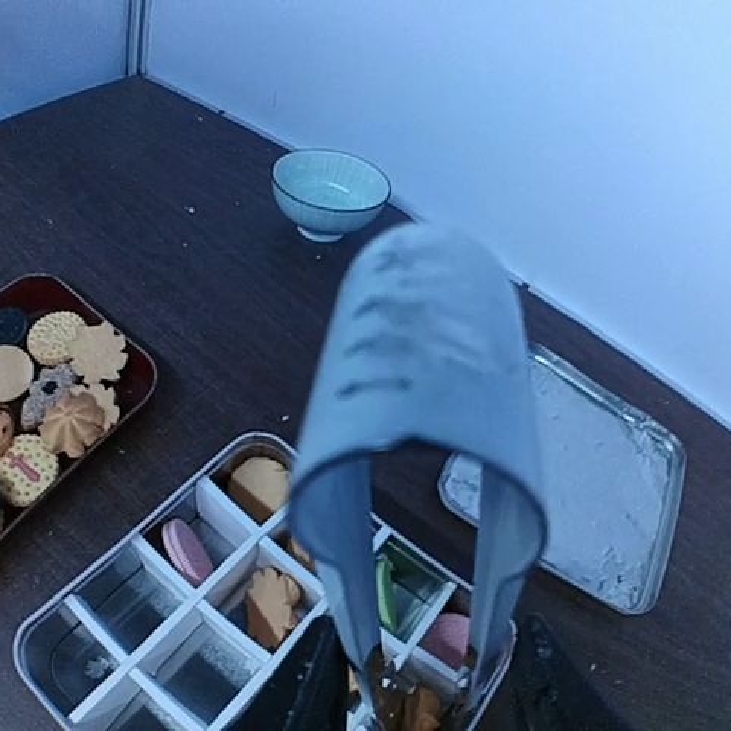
- From the gripper, is the dark red rectangular tray near x=35, y=293 toward the right or left edge of the image?
A) left B) right
- A
- With a forward move of 20 cm, do the fingertips end up beyond where they'd be level with the dark red rectangular tray near x=35, y=293?
A) Yes B) No
- B
